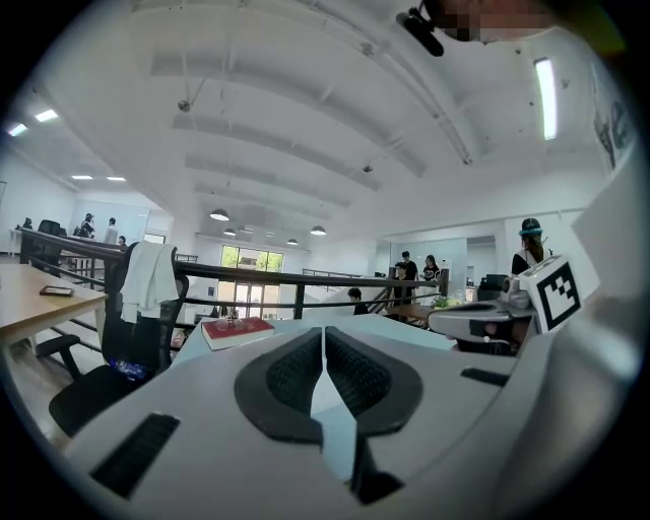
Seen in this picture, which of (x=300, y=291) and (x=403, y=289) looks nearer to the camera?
(x=300, y=291)

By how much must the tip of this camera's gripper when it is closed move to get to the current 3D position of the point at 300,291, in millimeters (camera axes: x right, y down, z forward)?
(-192, 214, 1029)

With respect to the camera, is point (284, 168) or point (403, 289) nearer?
point (403, 289)

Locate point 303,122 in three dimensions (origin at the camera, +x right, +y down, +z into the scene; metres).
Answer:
(-0.411, -2.633, 2.402)

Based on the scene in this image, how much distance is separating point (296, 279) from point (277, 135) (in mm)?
3371

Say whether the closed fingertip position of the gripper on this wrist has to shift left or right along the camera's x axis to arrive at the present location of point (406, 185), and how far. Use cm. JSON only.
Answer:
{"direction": "right", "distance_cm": 246.5}

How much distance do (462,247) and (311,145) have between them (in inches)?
209.82

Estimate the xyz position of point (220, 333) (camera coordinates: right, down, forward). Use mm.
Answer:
(-386, 287, 473)

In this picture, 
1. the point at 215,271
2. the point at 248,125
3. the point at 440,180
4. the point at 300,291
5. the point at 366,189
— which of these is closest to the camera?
the point at 215,271

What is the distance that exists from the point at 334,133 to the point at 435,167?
2510 mm

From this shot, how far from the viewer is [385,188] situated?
15.024 ft

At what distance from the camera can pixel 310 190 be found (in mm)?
4991

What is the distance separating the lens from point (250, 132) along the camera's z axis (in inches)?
101.67

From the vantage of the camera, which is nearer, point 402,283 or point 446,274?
point 402,283

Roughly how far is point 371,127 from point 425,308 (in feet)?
10.287

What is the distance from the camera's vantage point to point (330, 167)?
12.025ft

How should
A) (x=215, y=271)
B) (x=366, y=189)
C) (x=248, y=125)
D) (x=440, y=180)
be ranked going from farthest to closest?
1. (x=366, y=189)
2. (x=440, y=180)
3. (x=248, y=125)
4. (x=215, y=271)

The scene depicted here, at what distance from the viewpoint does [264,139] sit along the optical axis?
2778 mm

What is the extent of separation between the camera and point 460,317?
139 millimetres

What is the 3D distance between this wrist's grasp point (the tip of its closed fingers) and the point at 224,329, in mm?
611

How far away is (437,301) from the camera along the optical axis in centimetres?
128.2

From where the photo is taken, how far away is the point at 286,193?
505.9 centimetres

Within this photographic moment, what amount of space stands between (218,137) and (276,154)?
58.02 inches

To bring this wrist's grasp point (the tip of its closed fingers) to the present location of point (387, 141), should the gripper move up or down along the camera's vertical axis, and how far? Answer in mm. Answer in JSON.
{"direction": "up", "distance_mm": 2410}

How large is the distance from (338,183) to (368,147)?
1673 mm

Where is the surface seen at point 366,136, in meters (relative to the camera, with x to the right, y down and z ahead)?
(0.776, -2.236, 2.354)

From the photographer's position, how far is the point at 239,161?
3.532 m
